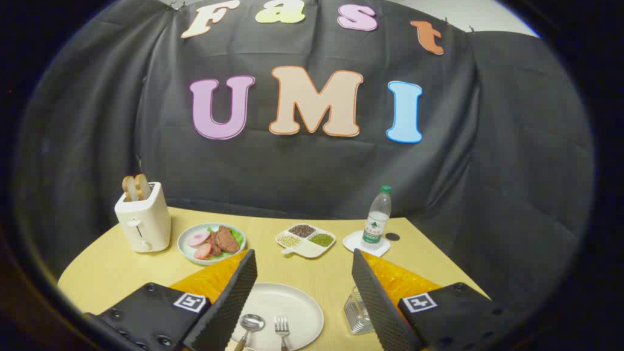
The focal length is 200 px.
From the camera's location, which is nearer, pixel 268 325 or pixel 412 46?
pixel 268 325

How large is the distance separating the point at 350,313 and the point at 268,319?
0.508 feet

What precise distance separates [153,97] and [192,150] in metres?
0.396

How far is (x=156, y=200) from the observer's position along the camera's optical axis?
41.0 cm

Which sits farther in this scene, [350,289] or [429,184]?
[429,184]

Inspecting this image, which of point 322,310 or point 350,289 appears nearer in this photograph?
point 322,310

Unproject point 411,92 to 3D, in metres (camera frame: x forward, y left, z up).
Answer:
(0.745, -0.452, 0.433)

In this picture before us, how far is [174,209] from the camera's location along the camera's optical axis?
0.667 m

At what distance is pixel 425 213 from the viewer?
92.4cm

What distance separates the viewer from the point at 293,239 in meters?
0.578

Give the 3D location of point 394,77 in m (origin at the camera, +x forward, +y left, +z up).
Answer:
(0.719, -0.365, 0.497)

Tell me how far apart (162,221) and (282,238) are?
1.210 feet

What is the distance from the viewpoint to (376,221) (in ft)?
1.793

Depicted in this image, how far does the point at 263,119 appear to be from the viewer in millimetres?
732

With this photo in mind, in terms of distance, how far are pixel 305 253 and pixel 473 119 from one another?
109.8cm

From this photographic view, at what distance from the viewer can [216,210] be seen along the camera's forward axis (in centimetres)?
81.9

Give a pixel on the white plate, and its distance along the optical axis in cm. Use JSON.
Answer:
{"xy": [297, 305], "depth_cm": 31.7}

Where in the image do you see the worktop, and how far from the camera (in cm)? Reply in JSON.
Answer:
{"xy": [331, 267], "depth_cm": 47.6}

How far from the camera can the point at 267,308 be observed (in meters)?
0.300
